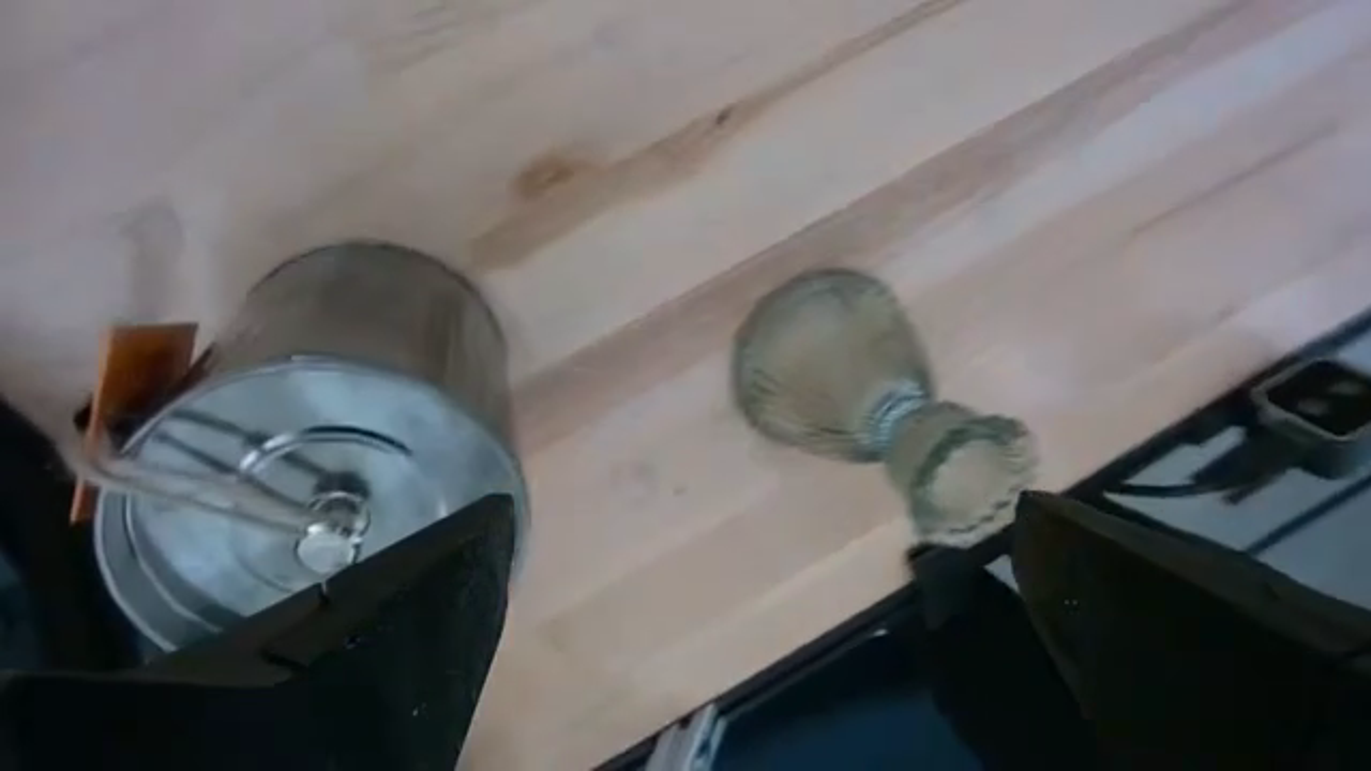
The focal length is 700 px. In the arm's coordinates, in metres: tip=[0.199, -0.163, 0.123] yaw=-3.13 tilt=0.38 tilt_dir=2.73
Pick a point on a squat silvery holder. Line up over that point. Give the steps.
Squat silvery holder: pixel (324, 459)
Where the gripper would land: (583, 267)
Offset right in the image ≈ -0.067 m
Offset up in the image ≈ 0.000 m
Image right, in the arm's axes = (cos(yaw), sin(yaw)) = (cos(-3.13), sin(-3.13)) = (-1.000, -0.012)
Image up, in the arm's axes = (-sin(yaw), cos(yaw)) = (0.012, -1.000)
Move = offset right · image right + offset up · image up = -0.067 · (-1.000, -0.012) + 0.000 · (0.012, -1.000) = (0.067, 0.001) m
Target = tip + move = (0.199, -0.163) + (0.067, 0.001) = (0.266, -0.162) m
Length of the move = √(0.067² + 0.001²) = 0.067 m
Lined up before the move (within 0.02 m)? 0.067 ≥ 0.02, so no
